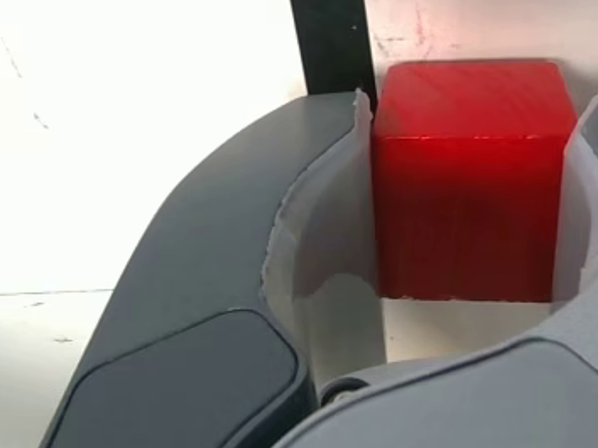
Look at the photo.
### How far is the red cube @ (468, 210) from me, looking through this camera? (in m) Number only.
0.124

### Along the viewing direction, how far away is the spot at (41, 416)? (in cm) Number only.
26.6

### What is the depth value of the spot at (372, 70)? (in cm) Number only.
16.5

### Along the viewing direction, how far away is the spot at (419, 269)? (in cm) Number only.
13.3

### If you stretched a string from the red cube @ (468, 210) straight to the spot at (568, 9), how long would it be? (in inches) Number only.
2.5

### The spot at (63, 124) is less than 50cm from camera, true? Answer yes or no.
Yes.

